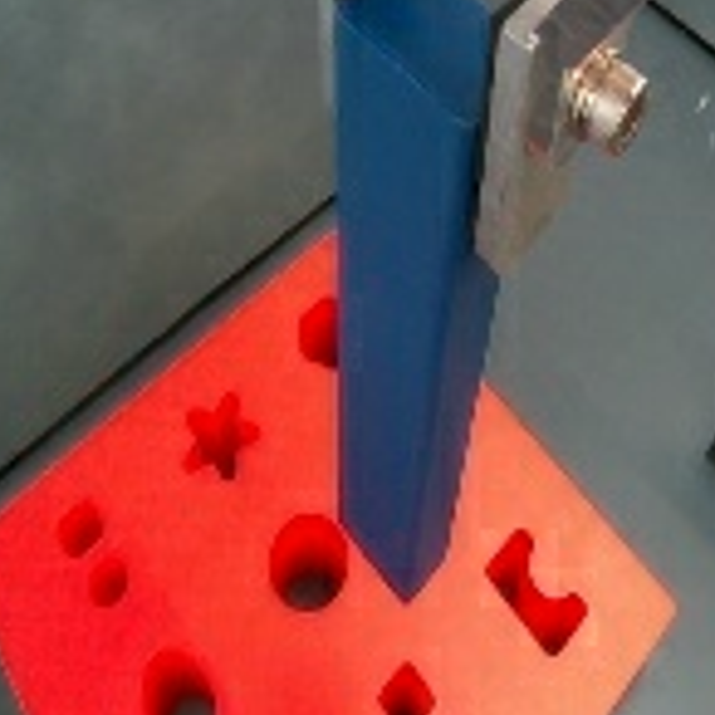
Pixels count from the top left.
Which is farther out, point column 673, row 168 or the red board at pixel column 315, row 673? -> Point column 673, row 168.
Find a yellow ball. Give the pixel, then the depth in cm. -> I'd need a view that shows the yellow ball, and this one doesn't.
